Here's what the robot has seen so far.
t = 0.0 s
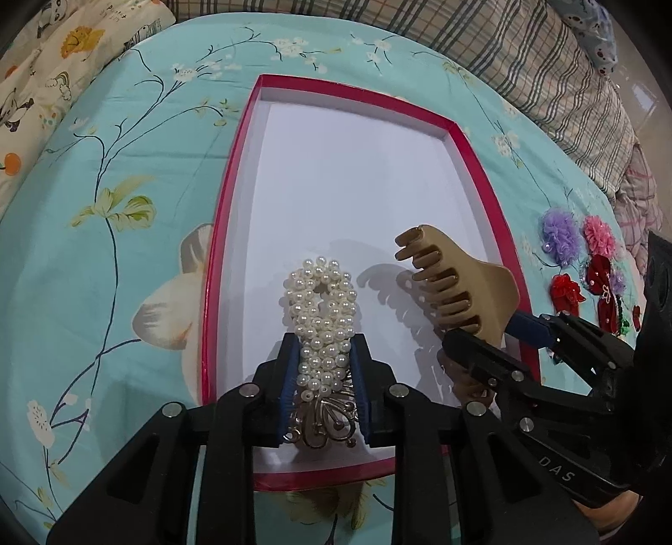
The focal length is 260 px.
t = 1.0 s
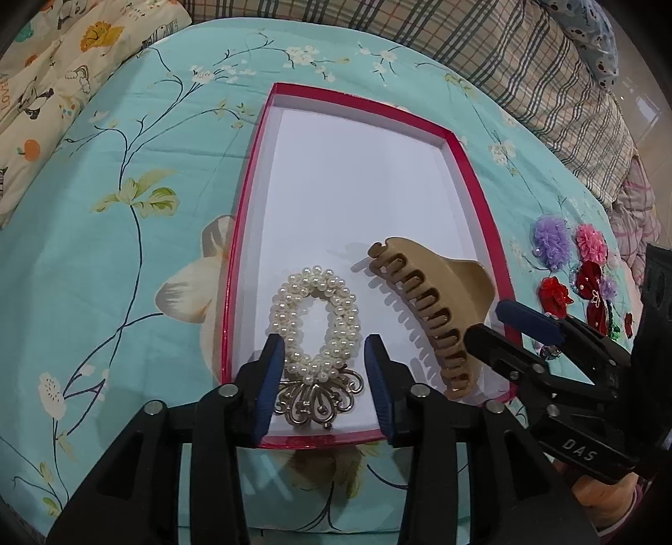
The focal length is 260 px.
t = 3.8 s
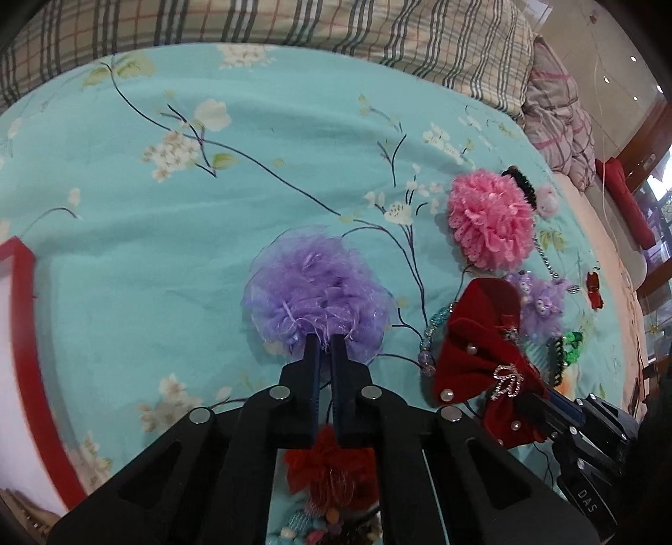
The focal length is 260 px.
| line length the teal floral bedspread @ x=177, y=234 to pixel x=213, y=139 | 7.9 cm |
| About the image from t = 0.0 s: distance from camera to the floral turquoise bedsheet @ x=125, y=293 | 11.5 cm |
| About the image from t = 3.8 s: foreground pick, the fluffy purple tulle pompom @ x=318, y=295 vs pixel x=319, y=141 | the fluffy purple tulle pompom @ x=318, y=295 |
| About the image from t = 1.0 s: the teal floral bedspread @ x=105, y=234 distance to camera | 13.3 cm |
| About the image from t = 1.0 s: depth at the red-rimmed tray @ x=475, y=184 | 21.9 cm |
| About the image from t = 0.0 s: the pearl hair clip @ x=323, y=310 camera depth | 13.0 cm |
